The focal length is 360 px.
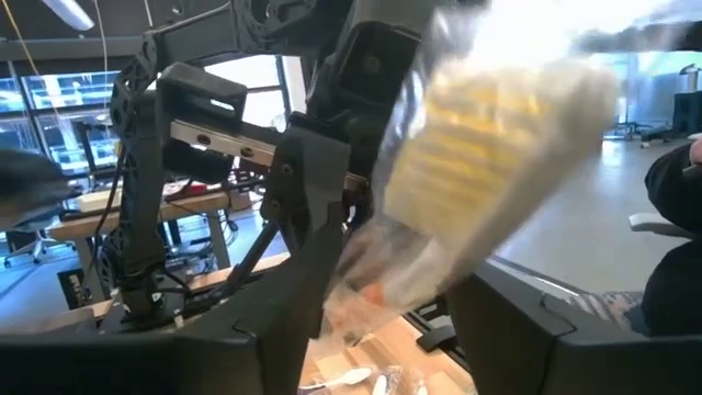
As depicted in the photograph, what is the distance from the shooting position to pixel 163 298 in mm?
609

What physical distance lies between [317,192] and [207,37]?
237 millimetres

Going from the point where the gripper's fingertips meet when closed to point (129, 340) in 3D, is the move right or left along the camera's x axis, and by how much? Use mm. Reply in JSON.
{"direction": "left", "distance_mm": 32}

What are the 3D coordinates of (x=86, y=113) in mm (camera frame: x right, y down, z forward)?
(-2756, -900, 3625)

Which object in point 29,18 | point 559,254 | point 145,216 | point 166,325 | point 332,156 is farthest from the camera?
point 29,18

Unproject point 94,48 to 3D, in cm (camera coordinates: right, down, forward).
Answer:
(-261.4, -153.8, 355.4)

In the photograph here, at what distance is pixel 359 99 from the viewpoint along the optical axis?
17.3 cm

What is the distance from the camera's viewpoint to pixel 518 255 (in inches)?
100.44

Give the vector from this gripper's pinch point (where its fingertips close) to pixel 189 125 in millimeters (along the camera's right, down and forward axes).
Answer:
(-85, -53, 52)

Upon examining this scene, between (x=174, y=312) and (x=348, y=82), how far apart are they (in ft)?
1.840

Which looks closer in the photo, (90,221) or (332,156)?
(332,156)

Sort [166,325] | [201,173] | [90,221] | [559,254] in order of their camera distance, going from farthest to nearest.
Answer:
[559,254]
[90,221]
[166,325]
[201,173]

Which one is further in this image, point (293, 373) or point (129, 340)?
point (293, 373)

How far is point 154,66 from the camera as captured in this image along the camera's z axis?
35.3cm

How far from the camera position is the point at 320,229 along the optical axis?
0.142m

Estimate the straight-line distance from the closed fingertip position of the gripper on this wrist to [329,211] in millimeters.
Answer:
45

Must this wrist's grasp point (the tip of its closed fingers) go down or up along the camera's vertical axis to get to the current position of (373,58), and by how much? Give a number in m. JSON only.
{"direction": "up", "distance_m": 0.082}

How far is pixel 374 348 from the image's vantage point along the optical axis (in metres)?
0.454

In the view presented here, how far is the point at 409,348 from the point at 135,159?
16.10 inches

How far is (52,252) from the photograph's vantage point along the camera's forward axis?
11.355 feet

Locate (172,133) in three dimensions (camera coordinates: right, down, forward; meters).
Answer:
(-0.083, -0.031, 0.162)

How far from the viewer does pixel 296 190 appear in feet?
0.530

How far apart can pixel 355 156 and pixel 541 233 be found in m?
3.111

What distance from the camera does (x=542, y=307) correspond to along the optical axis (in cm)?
6.8

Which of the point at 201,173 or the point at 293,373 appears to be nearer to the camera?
the point at 293,373

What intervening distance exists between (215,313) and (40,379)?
1.19 inches

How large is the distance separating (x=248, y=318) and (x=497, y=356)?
0.172ft
